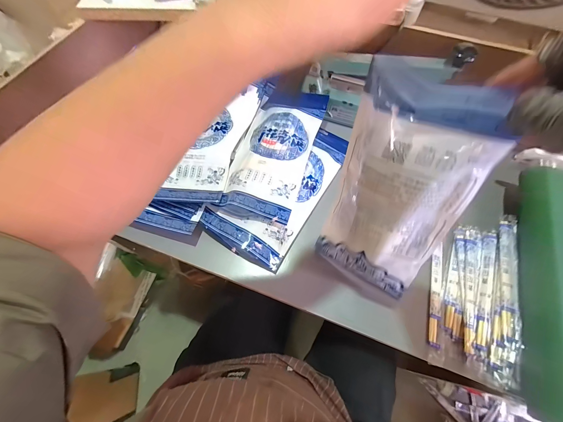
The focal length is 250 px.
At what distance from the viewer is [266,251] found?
0.425 meters

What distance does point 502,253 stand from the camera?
0.406 metres

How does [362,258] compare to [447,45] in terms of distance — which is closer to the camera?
[362,258]

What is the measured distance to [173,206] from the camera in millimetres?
451

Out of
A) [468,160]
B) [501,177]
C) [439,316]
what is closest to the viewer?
[468,160]

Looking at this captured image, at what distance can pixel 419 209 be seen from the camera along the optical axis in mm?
252

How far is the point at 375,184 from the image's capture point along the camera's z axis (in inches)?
9.94

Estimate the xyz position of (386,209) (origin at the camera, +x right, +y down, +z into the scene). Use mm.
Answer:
(111, -2, 262)

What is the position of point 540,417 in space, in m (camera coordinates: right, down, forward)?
(0.328, 0.262, 0.316)

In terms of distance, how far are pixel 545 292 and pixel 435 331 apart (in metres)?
0.157

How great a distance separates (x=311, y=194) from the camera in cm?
47.8

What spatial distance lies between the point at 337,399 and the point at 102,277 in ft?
2.181

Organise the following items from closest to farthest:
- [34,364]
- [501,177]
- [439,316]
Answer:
[34,364] < [439,316] < [501,177]

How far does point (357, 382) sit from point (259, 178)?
1.320ft

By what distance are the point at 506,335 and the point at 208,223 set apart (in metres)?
0.483

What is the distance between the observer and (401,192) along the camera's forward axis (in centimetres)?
24.0

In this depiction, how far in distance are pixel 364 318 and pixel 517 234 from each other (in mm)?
295

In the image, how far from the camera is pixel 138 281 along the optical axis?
2.879ft

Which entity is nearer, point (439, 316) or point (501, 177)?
point (439, 316)

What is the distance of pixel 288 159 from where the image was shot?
47.4cm

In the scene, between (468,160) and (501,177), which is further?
(501,177)

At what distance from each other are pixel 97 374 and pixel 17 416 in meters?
0.746

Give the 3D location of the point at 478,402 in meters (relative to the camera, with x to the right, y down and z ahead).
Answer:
(0.640, 0.621, 0.809)
